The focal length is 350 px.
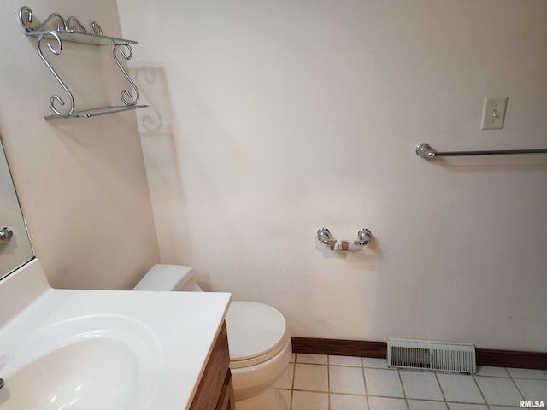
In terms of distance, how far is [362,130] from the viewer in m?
1.44

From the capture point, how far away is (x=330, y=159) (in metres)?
1.49

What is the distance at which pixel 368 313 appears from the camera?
1.71 metres

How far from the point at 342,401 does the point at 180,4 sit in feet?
5.95

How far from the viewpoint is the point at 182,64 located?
1446mm

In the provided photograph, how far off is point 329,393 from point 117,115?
152 cm

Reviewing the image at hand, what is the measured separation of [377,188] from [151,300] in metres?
1.02

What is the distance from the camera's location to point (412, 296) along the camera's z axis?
5.43ft

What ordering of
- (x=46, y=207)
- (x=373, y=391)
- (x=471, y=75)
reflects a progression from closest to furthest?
(x=46, y=207) → (x=471, y=75) → (x=373, y=391)

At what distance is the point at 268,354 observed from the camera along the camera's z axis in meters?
1.28

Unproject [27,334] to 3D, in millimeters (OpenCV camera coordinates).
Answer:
(-597, 314, 841)

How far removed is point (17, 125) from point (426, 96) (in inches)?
54.4

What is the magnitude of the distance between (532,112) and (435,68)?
0.42 meters

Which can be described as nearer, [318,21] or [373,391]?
[318,21]

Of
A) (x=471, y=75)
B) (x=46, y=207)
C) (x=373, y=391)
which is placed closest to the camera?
(x=46, y=207)

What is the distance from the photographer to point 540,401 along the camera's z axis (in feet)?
4.90

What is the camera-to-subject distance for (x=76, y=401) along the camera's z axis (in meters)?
0.78

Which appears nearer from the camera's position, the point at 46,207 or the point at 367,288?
the point at 46,207

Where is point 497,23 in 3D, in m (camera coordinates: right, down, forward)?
(0.82, -0.66, 1.26)

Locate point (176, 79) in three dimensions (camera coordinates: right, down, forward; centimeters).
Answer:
(-41, -53, 147)

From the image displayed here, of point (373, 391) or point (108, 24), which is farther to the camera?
point (373, 391)

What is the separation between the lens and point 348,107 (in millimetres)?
1423

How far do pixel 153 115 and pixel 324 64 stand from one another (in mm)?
769
